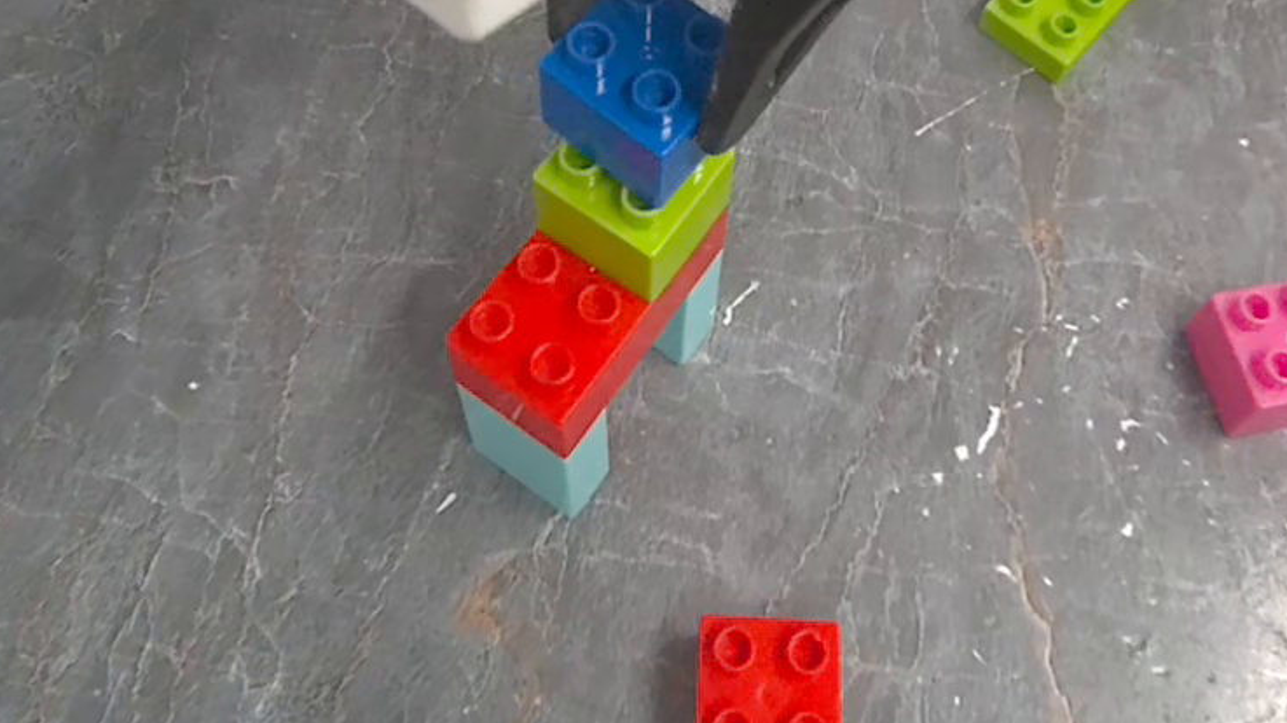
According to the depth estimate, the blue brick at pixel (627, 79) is 22.7 centimeters from the camera.
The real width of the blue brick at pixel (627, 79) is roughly 3.0 centimeters.
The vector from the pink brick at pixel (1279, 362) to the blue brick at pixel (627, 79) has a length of 18.8 centimeters.
